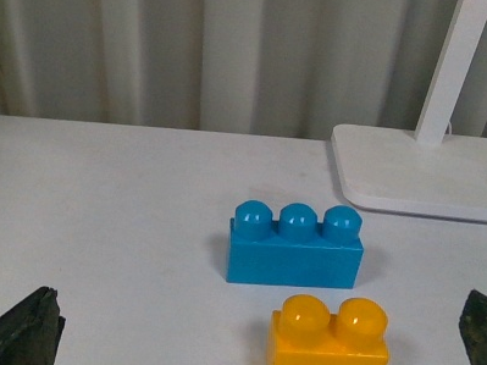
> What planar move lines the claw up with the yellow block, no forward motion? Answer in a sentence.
The lateral and vertical move bringing the gripper in line with the yellow block is 5.4 centimeters right and 13.9 centimeters down.
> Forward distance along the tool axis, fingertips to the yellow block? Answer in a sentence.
The yellow block lies ahead of the gripper tips, along the gripper axis, by 12.0 centimeters.
